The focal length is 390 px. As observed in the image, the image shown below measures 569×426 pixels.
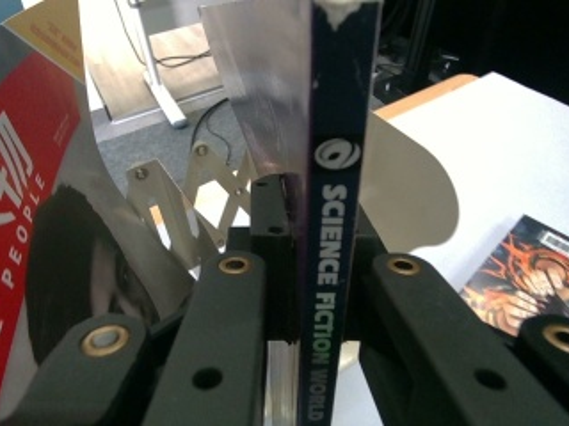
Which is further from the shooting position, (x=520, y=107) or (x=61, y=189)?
(x=520, y=107)

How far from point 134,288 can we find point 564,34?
1.554m

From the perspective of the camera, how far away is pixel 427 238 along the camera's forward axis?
275 millimetres

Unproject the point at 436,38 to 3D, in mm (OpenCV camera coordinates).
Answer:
(628, -725, 1609)

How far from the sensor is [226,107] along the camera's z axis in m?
1.781

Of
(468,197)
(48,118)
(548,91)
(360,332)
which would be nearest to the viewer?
(360,332)

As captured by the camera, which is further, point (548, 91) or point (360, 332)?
point (548, 91)

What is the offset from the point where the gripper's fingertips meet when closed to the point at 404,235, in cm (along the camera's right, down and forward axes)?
(8.5, 1.0, 18.2)

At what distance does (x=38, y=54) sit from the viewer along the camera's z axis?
0.519 feet

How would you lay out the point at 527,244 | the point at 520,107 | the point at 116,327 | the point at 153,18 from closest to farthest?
the point at 116,327 → the point at 527,244 → the point at 520,107 → the point at 153,18

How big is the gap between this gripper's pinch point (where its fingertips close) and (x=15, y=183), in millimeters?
110

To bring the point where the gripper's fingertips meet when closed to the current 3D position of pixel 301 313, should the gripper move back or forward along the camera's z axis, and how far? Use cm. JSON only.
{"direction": "back", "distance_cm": 4.1}

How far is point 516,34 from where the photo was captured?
1388mm

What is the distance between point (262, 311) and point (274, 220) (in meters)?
0.032

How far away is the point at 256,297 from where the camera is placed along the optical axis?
6.8 centimetres

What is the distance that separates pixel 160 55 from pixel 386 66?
1234 mm

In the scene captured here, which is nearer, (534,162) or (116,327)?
(116,327)

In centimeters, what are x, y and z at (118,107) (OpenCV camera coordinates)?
(-78.1, -49.7, 177.8)

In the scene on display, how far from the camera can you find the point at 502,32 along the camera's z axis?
1432 millimetres

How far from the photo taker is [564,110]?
0.565m

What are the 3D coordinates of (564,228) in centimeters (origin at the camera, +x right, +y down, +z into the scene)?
(29.9, 1.6, 41.9)

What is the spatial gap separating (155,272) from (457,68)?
1.925m

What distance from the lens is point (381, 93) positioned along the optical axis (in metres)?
1.805

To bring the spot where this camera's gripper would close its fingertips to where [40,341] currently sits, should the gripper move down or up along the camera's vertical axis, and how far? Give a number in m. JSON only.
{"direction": "down", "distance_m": 0.039}

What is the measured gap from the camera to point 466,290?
342mm

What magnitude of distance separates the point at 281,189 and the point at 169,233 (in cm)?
22.7

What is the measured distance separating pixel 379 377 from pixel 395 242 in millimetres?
242
